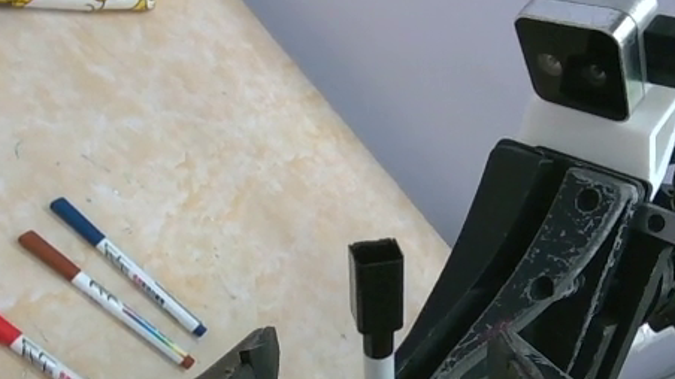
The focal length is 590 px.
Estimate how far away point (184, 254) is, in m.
0.476
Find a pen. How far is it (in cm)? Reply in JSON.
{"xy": [64, 209], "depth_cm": 41.2}
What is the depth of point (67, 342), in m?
0.375
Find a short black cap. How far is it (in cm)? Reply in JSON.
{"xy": [377, 261], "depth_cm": 14.9}
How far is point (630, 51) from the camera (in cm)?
18.4
